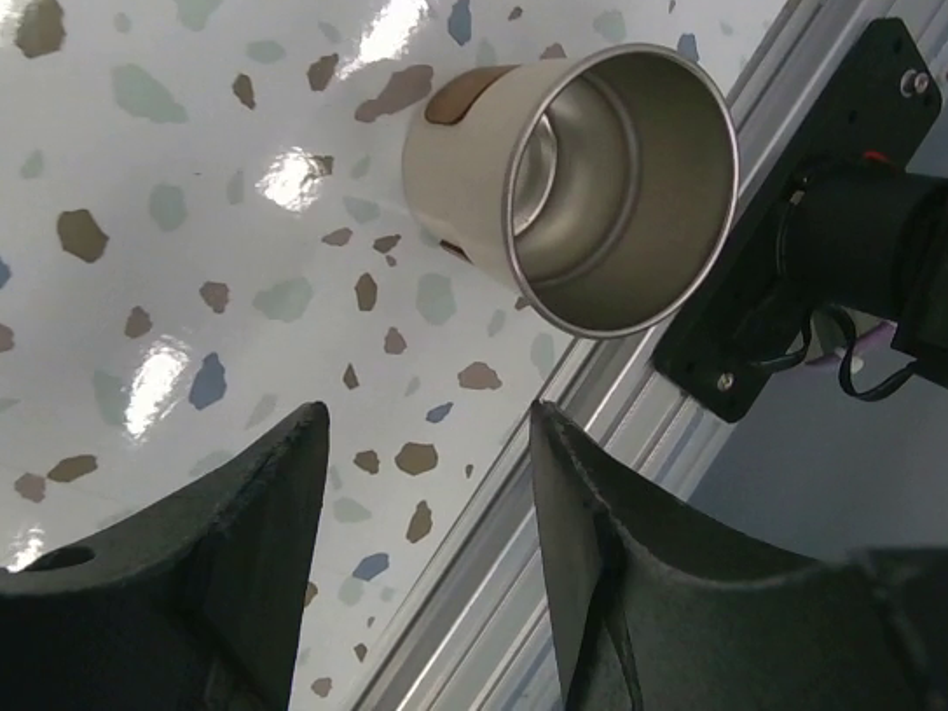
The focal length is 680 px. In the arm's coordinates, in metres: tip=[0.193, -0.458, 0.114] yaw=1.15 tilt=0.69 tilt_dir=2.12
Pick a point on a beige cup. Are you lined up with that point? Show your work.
Beige cup: pixel (580, 179)
Spot straight below the gripper: (316, 292)
Gap right in the picture ≈ 0.092 m
Gap up in the picture ≈ 0.037 m
Picture right, in the arm's axes = (cos(yaw), sin(yaw)) = (cos(1.15), sin(1.15)) = (0.408, 0.913)
Picture up, in the arm's axes = (-sin(yaw), cos(yaw)) = (-0.913, 0.408)
Move = gap right × picture right + gap up × picture up = 0.092 × (0.408, 0.913) + 0.037 × (-0.913, 0.408) = (0.004, 0.099) m
Goal = tip + move = (0.193, -0.458) + (0.004, 0.099) = (0.197, -0.359) m
Length of the move = √(0.004² + 0.099²) = 0.099 m
Lined up (within 0.02 m)? 0.099 ≥ 0.02, so no
